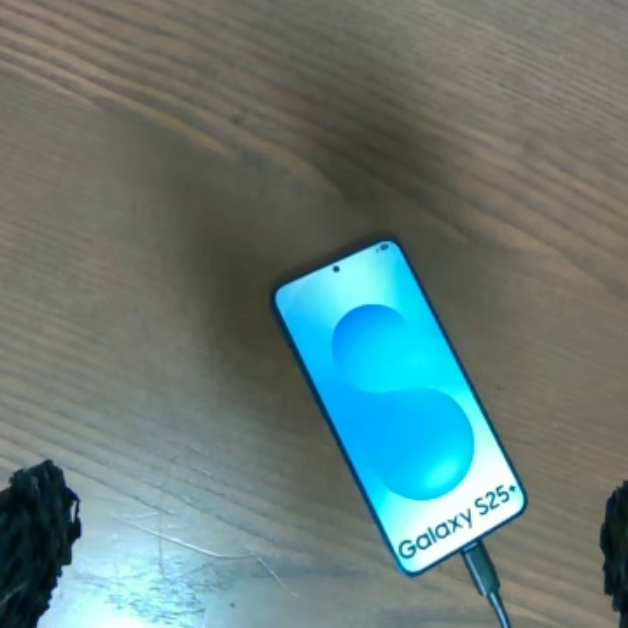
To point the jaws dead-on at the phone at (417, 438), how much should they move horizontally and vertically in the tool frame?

0.04 meters to the right, 0.11 meters down.

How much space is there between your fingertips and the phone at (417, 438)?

0.19 meters.

